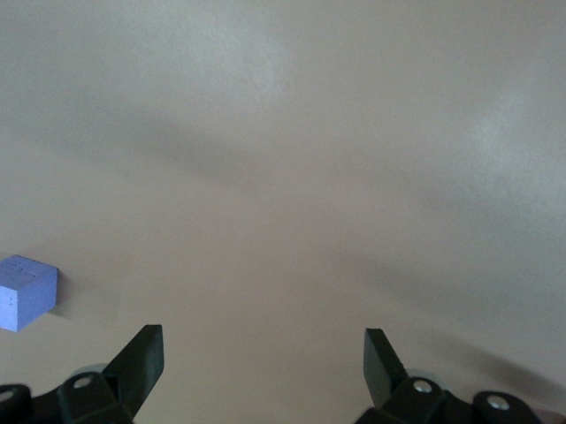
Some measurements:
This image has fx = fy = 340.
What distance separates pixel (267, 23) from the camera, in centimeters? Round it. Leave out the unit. 32
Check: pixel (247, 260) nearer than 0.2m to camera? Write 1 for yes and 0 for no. 0
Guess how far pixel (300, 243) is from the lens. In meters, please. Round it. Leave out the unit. 0.38
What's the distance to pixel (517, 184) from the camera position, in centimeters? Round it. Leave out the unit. 33
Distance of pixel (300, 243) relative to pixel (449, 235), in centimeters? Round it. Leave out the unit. 16
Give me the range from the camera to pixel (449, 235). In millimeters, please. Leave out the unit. 353
